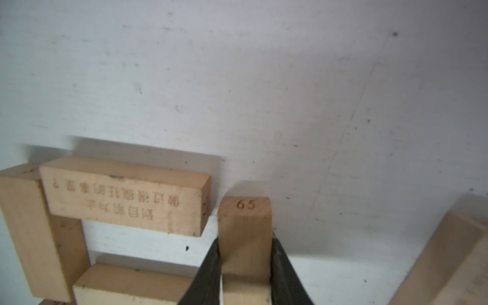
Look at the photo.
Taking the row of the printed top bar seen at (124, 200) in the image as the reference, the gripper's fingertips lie below it.
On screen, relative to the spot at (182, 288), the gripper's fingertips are higher.
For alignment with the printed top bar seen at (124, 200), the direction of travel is left.
